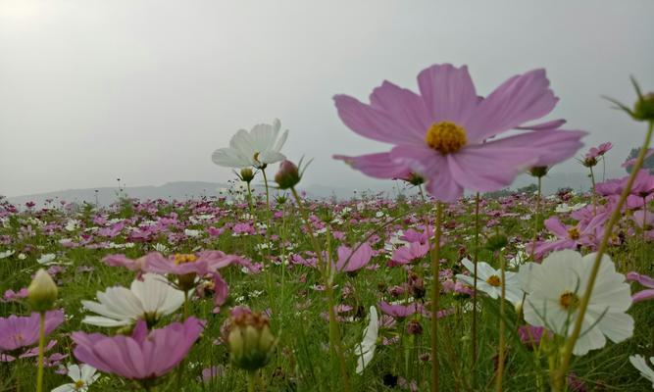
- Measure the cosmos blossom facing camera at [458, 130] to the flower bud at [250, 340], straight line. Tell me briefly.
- Roughly 111 millimeters.
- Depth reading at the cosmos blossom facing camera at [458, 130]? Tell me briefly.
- About 239 millimeters from the camera.
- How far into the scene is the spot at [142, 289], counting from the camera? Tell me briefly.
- Somewhere near 267 millimeters.
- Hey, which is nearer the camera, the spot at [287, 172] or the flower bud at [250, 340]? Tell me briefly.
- The flower bud at [250, 340] is nearer.
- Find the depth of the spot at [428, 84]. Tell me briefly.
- It's about 250 millimeters away.
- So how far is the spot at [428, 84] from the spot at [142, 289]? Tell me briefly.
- ~149 millimeters
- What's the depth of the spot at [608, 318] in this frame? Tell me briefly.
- Depth: 280 millimeters.
